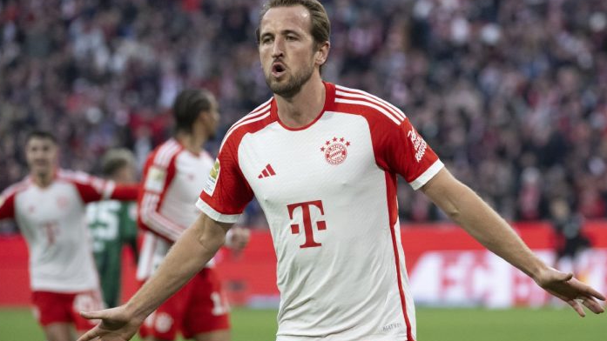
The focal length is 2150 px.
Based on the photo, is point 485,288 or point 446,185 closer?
point 446,185

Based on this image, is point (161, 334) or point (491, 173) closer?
point (161, 334)

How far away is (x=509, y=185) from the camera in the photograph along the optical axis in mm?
42118

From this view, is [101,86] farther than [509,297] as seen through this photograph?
Yes

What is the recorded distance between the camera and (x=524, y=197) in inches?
1632

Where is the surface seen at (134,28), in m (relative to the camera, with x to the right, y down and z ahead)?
(-4.53, -3.82, 57.56)

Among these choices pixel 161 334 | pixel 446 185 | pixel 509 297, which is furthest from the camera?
pixel 509 297

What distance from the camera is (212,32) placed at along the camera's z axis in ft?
183

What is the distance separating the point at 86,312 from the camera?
366 inches

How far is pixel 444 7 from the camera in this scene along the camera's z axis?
52.0 m

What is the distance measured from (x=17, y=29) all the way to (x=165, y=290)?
50.2 m

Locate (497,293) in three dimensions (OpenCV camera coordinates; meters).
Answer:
(3.36, 2.13, 37.12)

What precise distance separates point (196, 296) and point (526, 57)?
110ft

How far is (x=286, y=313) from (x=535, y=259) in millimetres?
1293

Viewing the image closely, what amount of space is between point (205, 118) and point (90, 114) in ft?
121

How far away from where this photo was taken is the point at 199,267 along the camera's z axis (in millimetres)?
10072

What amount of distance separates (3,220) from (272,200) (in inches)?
394

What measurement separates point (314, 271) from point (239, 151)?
74cm

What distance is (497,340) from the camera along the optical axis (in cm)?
2698

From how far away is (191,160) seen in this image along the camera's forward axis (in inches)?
634

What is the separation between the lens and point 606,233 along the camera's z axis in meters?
36.7

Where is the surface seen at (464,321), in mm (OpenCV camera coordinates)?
(2447, 2295, 32625)

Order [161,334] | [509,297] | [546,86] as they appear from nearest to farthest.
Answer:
[161,334], [509,297], [546,86]
